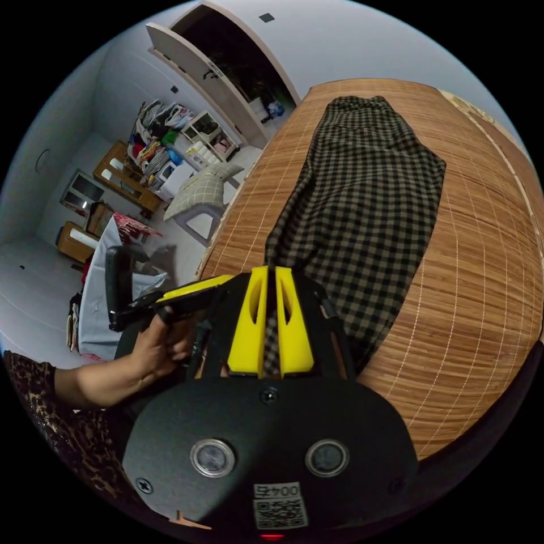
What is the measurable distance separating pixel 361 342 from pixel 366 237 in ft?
0.450

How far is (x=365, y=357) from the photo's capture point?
0.512ft

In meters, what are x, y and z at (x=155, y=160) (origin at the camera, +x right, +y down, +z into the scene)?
(-1.589, -1.568, 1.443)

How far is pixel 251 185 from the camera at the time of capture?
37.1 centimetres

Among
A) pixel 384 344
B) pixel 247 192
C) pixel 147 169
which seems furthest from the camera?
pixel 147 169

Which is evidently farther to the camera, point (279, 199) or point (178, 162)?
point (178, 162)

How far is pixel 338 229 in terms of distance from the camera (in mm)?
214

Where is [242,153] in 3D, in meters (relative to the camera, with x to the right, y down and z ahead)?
(-0.453, -1.815, 1.917)

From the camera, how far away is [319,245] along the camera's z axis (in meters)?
0.219

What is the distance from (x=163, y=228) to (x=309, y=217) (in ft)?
10.268

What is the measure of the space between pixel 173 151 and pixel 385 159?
2.592 m

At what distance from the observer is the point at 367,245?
189 mm

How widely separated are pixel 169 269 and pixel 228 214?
1.899 meters

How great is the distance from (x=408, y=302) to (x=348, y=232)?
0.125 meters

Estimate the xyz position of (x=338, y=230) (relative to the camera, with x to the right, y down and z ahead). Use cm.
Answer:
(9.4, -6.7, 21.3)

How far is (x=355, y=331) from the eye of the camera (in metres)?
0.169

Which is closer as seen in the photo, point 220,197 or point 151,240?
point 220,197

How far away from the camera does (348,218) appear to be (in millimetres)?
211

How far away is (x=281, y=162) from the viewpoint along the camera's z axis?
0.349 m

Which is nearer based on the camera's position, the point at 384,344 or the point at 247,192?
the point at 384,344

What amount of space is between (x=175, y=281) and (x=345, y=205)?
187.9 cm

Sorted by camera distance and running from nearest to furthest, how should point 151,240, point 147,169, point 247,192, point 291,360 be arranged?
point 291,360, point 247,192, point 147,169, point 151,240

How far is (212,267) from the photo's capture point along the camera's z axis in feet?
1.108
